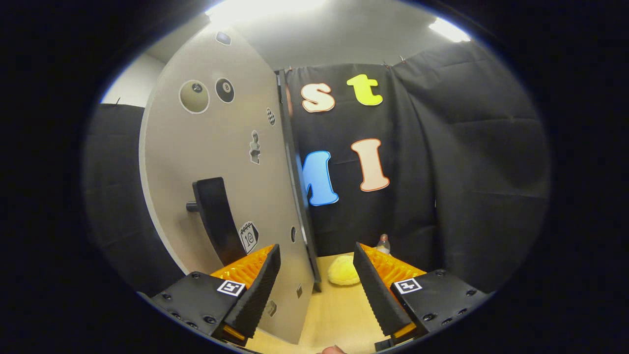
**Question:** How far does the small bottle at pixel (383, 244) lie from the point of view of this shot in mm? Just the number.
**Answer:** 623

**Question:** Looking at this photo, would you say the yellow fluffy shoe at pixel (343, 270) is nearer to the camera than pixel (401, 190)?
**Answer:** yes

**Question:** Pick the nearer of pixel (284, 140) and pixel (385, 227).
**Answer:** pixel (284, 140)

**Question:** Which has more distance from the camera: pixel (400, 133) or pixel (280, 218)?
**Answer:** pixel (400, 133)

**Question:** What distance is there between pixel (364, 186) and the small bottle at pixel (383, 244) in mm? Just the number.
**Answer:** 377

